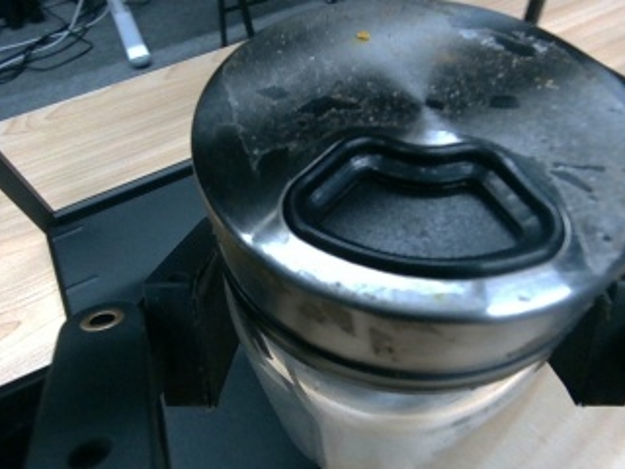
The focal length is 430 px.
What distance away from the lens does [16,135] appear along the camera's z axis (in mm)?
327

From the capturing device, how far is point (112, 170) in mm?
293

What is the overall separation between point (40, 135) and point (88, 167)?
6.0cm

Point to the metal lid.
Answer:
(541,108)

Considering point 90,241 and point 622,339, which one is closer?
point 622,339

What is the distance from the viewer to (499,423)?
0.174 metres

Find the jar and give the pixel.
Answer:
(422, 196)

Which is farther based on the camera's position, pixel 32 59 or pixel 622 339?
pixel 32 59

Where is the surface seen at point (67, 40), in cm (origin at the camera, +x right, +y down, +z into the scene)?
(-102.1, -81.5, 185.6)

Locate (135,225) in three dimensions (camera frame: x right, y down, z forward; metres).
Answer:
(-0.100, -0.005, 0.252)

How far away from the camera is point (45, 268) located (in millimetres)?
246

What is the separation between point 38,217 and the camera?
0.252 metres

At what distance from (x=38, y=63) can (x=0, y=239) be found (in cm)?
186.1

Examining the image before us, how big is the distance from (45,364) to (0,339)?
0.106 feet

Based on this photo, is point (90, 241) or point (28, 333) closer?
point (28, 333)

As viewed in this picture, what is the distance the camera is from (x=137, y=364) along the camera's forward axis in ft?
0.207

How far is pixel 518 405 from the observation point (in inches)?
7.01

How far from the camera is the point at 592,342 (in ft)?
0.237

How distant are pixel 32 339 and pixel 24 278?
0.041 m
